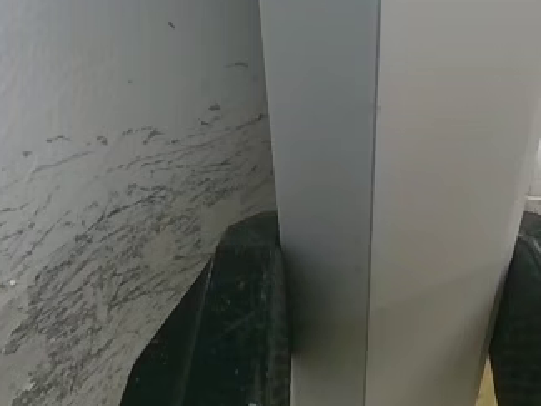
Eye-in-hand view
Query: Range to the point at (x=375, y=390) (cm)? Round it. Number only.
Result: 9
Query: Say the depth of the point at (x=273, y=330). Report lengths in cm. Round it. Number only.
Result: 7
Query: From the camera's point of view, which is nearer: the point at (x=488, y=145) or the point at (x=115, y=303)?
Result: point at (x=488, y=145)
Query: The point at (x=50, y=7) — depth (cm)? Round it. Number only.
Result: 9
